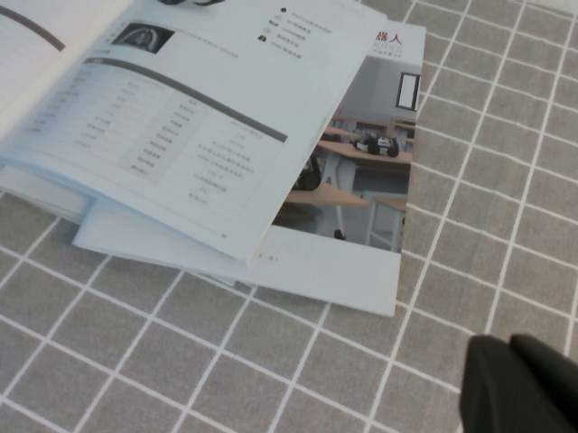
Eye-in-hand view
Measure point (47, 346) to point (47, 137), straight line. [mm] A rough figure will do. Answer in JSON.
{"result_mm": 146}
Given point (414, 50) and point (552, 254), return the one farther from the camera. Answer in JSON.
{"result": "point (414, 50)"}
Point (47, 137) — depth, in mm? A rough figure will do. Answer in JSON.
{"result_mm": 382}
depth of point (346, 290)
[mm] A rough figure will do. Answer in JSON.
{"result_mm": 355}
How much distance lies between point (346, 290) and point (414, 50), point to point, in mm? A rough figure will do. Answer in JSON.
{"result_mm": 247}
